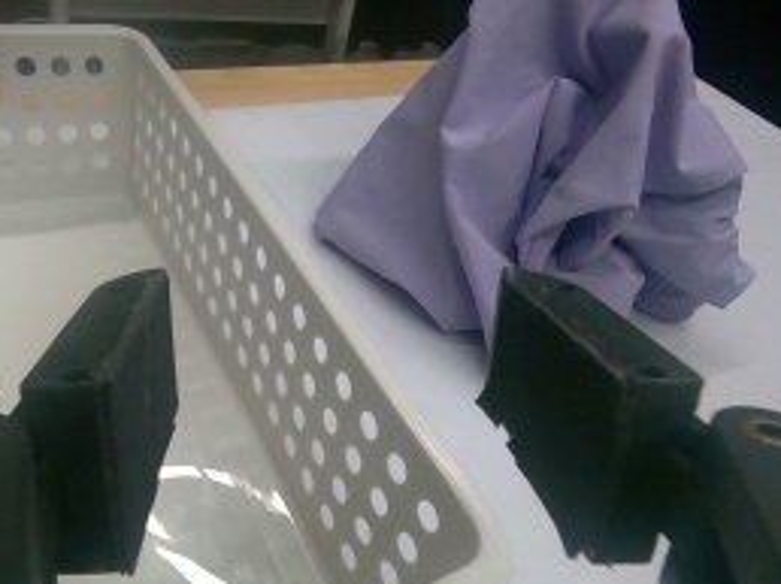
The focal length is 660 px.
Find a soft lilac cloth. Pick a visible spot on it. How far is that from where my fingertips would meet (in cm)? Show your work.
Where the fingertips would meet: pixel (329, 335), depth ≈ 10.8 cm
Soft lilac cloth: pixel (552, 161), depth ≈ 30.8 cm
Ahead = object depth - fingertip depth = 30.8 - 10.8 = 20.0 cm
Right of the fingertips ≈ 11.4 cm
Down from the fingertips ≈ -9.0 cm
Total distance = √(ahead² + right² + down²) = √(20.0² + 11.4² + (-9.0)²) = 24.7 cm
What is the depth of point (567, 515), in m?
0.090
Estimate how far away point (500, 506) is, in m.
0.255
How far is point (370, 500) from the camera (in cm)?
18.7
